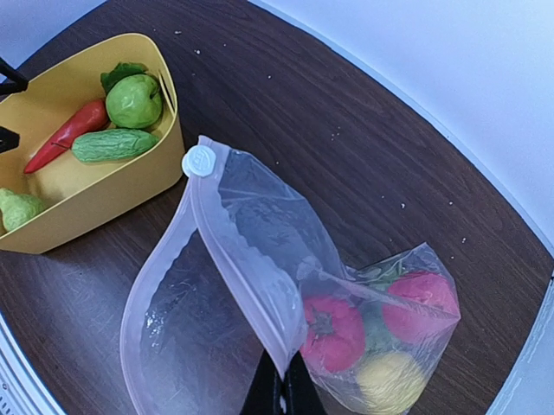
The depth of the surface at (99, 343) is 0.29m.
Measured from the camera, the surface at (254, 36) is 0.46m away.
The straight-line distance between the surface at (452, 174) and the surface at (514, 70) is 0.19m.
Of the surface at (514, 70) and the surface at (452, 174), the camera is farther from the surface at (452, 174).
